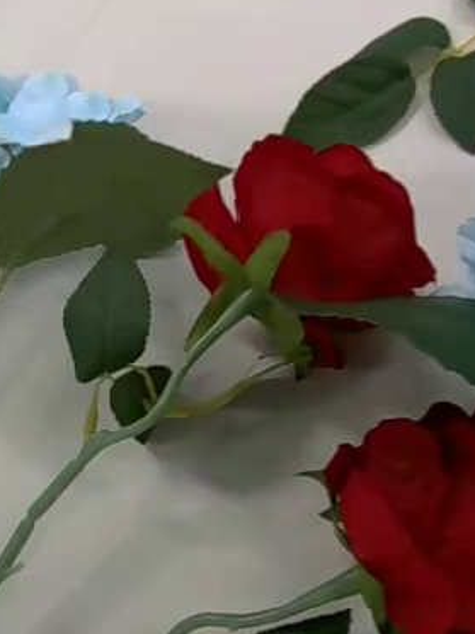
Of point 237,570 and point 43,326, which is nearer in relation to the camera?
point 237,570

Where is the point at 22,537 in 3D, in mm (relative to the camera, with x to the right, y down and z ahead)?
(-79, 82, 244)

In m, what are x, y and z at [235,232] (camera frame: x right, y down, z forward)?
(0.000, -0.030, 0.245)

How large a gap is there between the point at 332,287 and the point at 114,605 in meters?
0.148

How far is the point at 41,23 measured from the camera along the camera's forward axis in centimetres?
47.9

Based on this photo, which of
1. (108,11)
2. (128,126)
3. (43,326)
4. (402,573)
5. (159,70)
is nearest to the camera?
(402,573)

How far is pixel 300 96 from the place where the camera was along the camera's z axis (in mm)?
361

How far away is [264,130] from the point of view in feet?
1.171

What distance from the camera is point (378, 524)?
18.1 centimetres

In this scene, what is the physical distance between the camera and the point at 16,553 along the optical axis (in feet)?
0.798

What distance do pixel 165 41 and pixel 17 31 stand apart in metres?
0.130

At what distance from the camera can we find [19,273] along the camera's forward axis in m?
0.362

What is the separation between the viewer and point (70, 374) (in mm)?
317

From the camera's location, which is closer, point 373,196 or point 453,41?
point 373,196

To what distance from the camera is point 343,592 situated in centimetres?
19.8

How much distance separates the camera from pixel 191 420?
28.4cm

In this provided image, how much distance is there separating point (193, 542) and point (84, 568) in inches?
1.88

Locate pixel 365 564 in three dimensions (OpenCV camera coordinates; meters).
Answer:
(0.036, 0.070, 0.184)

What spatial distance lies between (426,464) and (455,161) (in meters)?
0.173

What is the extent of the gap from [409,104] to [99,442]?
21.6 cm

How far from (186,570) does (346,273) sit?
0.128 metres

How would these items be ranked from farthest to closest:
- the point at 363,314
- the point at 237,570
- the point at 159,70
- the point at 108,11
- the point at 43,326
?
the point at 108,11, the point at 159,70, the point at 43,326, the point at 237,570, the point at 363,314

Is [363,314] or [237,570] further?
[237,570]
